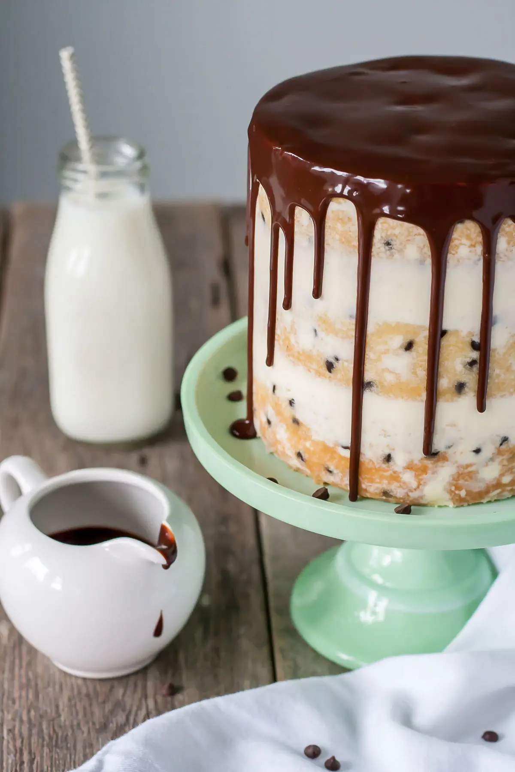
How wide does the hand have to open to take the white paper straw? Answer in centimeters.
0.6 cm.

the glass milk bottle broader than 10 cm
Nope.

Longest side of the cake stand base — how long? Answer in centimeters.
8.4 cm.

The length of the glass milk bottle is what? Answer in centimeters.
14.3 cm.

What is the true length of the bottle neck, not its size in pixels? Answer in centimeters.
4.2 cm.

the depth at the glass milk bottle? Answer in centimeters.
67.5 cm.

